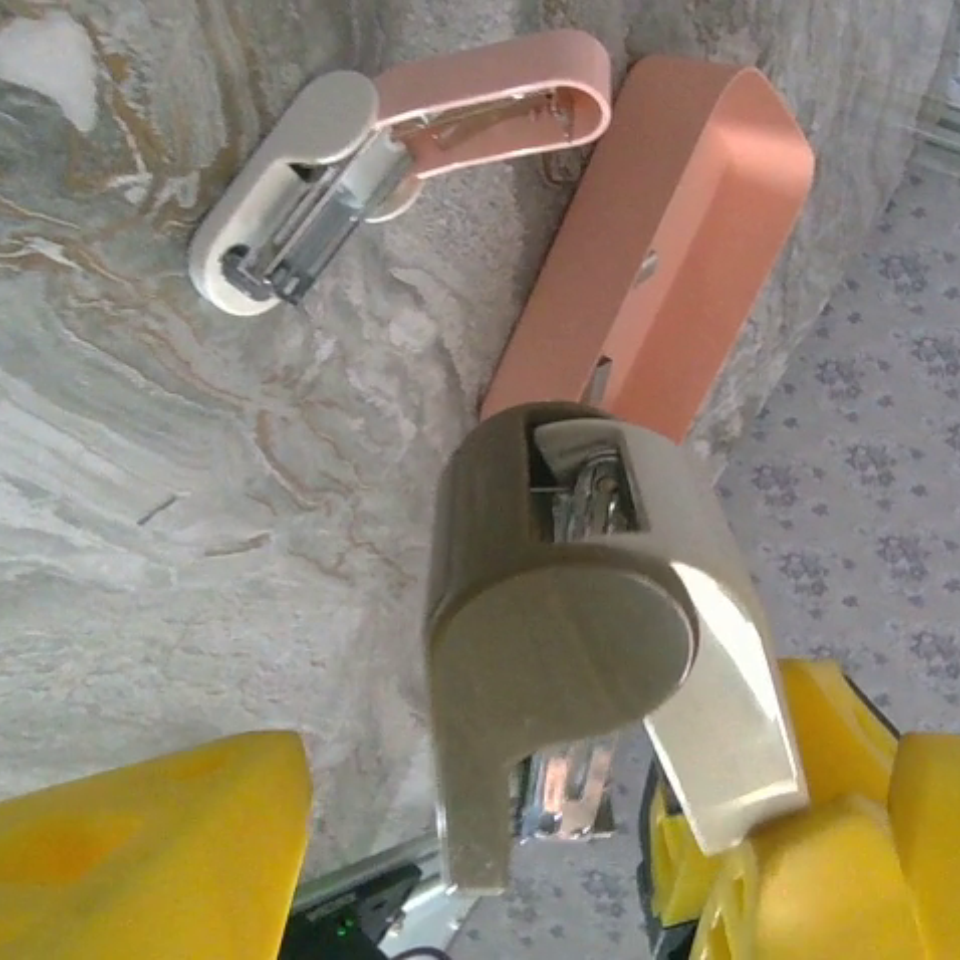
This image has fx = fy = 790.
In the gripper's frame, the stapler @ [368, 149] sits relative to its pointing line, up or down, at 62mm up.
Laterally, the stapler @ [368, 149] lies away from the gripper tips by 58mm left.
Along the tool axis, the stapler @ [368, 149] sits beyond the tool tip by 142mm.
